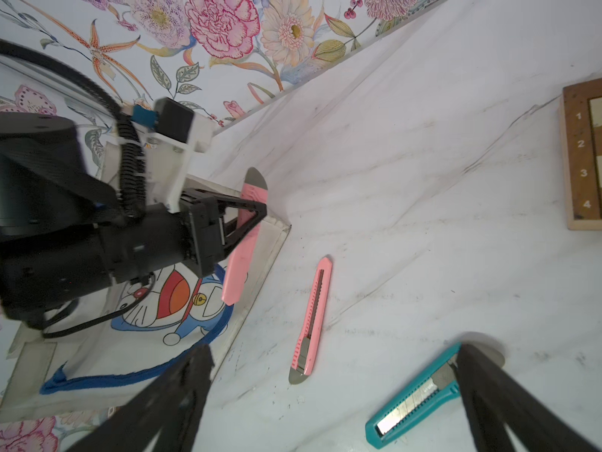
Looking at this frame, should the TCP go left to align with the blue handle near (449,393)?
No.
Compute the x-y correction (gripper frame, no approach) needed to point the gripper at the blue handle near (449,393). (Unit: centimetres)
Move the gripper 10.9 cm right and 15.4 cm down.
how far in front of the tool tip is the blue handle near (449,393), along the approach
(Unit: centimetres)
8.0 cm in the pointing direction.
